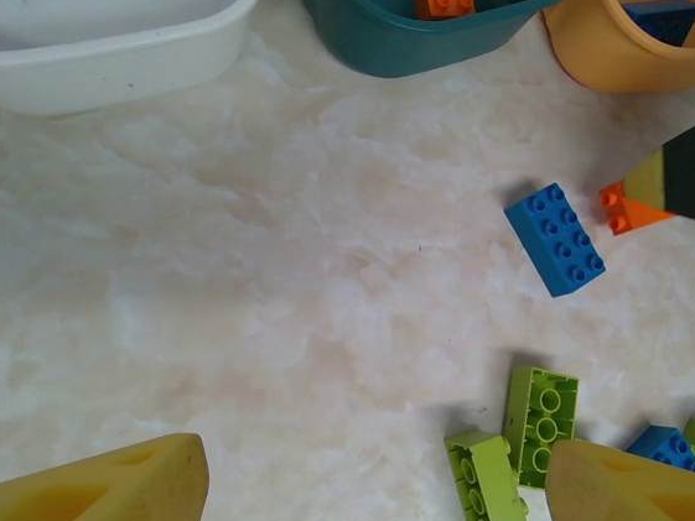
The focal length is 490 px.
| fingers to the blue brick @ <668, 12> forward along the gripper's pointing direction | 32 centimetres |
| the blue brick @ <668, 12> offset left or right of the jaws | Right 20 centimetres |
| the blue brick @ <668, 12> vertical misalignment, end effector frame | Up 9 centimetres |
